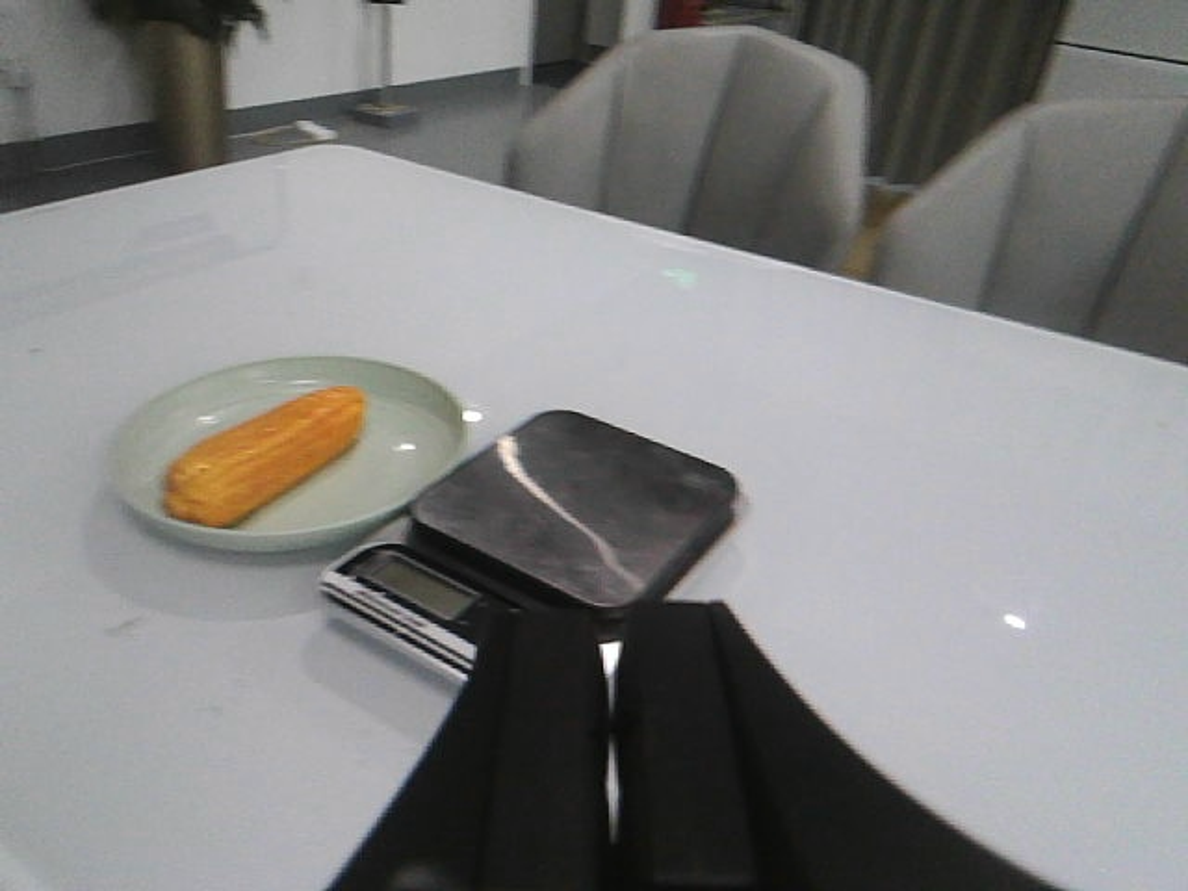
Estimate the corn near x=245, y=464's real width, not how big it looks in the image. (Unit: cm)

Around 4.3 centimetres.

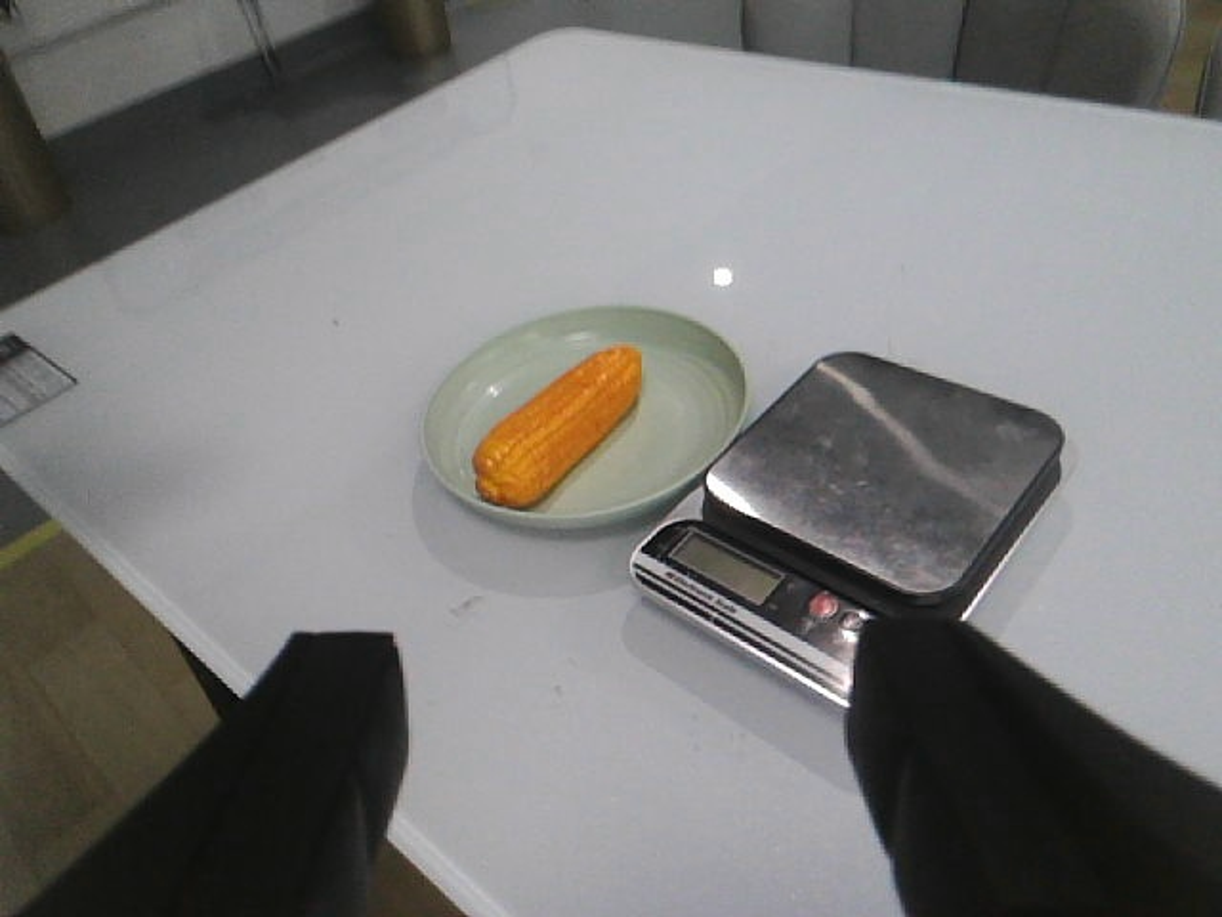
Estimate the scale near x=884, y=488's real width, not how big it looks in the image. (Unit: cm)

Around 14.0 centimetres.

